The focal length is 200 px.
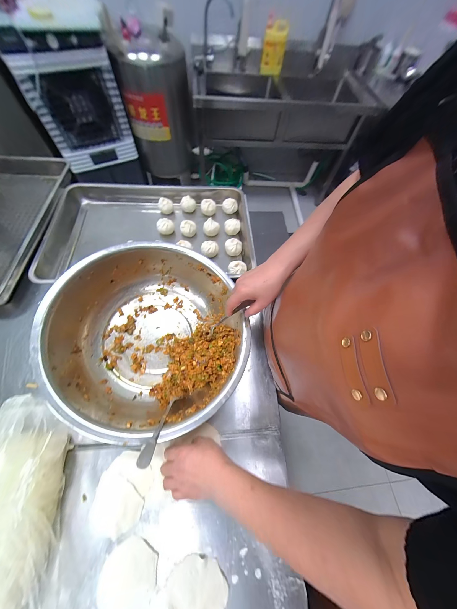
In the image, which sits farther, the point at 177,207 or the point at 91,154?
the point at 91,154

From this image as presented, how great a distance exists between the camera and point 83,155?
1.306 meters

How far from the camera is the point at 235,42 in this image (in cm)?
146.5

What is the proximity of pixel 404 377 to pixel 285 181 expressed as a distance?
272.2 cm

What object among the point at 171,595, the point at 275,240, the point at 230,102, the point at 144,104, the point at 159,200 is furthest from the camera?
the point at 275,240

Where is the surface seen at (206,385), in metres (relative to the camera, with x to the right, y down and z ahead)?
(-0.048, 0.180, 0.445)

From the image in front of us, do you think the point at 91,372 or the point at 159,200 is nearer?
the point at 91,372

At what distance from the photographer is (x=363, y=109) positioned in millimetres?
1624

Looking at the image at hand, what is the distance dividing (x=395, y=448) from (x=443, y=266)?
6.00 inches

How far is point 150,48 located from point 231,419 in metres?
1.821

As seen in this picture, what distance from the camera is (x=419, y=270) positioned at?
0.154m

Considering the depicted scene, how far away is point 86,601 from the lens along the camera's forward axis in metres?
0.318

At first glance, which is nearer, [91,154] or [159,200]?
[159,200]

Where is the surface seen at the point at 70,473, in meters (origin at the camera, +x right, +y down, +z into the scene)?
(-0.302, 0.324, 0.382)

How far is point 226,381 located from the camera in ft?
1.297

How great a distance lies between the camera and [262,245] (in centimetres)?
192.5

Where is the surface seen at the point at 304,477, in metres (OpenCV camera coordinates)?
(0.413, 0.934, 1.079)

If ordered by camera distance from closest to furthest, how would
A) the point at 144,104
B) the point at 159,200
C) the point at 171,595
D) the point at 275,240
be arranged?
the point at 171,595
the point at 159,200
the point at 144,104
the point at 275,240

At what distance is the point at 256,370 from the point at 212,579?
34.7 cm

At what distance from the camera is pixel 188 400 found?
0.426m

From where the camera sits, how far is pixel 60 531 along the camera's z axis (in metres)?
0.345

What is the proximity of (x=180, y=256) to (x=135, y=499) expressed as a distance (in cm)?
48.5
